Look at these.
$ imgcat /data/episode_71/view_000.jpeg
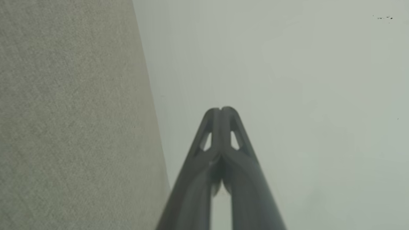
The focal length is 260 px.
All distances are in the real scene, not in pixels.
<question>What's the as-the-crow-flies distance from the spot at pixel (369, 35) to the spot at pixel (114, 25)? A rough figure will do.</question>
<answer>approximately 0.57 m</answer>
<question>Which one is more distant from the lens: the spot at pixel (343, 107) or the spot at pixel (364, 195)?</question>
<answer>the spot at pixel (364, 195)</answer>
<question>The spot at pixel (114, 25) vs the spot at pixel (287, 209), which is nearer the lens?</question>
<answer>the spot at pixel (114, 25)</answer>
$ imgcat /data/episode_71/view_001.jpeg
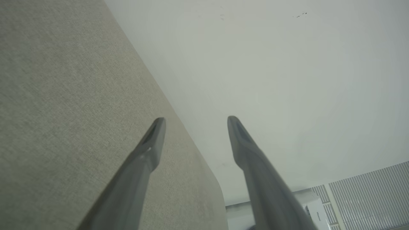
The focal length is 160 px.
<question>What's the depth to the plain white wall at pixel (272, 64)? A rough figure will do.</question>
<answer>approximately 0.62 m</answer>
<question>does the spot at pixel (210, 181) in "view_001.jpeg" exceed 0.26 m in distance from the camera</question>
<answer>yes</answer>
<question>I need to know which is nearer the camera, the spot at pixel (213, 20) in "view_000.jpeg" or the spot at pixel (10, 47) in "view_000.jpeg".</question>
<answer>the spot at pixel (10, 47) in "view_000.jpeg"</answer>
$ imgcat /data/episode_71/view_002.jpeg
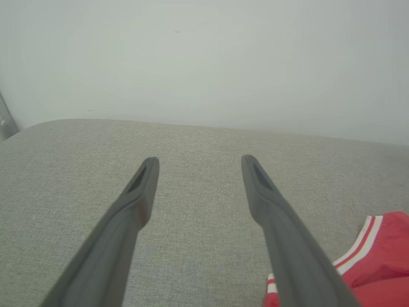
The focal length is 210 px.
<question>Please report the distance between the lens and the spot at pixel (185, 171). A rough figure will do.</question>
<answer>approximately 0.30 m</answer>
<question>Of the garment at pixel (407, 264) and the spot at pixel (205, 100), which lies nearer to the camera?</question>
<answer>the garment at pixel (407, 264)</answer>
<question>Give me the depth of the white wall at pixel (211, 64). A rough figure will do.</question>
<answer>approximately 0.53 m</answer>
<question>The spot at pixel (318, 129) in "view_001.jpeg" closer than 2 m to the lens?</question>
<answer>yes</answer>
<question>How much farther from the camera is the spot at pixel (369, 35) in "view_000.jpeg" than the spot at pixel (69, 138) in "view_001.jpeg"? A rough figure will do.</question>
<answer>0.40 m</answer>
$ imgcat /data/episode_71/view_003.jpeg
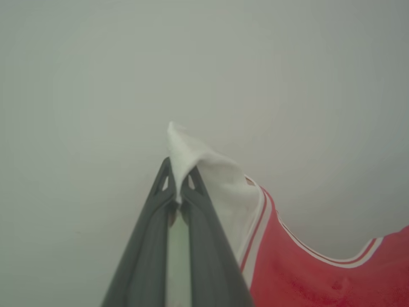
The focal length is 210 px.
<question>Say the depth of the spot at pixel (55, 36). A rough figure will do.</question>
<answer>approximately 0.24 m</answer>
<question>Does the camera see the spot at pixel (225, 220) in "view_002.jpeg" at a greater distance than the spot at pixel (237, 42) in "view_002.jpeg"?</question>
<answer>no</answer>
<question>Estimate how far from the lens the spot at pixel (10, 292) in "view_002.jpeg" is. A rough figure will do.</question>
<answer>approximately 0.17 m</answer>
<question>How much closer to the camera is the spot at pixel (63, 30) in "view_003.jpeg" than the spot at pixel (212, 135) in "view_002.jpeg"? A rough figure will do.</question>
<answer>0.16 m</answer>
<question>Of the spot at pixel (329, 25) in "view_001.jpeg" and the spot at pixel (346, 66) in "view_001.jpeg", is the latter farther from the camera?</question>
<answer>yes</answer>
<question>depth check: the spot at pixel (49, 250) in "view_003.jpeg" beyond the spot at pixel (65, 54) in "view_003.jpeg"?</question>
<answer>yes</answer>
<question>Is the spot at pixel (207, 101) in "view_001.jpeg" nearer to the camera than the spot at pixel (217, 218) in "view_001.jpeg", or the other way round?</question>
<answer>the spot at pixel (217, 218) in "view_001.jpeg"</answer>
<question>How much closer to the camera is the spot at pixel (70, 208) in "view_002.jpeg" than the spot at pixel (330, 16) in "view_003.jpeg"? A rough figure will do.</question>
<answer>0.07 m</answer>
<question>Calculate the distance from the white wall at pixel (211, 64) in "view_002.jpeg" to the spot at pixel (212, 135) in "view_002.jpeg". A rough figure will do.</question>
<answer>approximately 0.23 m</answer>
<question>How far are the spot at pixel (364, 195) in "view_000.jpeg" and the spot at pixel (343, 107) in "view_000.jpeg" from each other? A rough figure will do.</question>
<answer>approximately 0.42 m</answer>
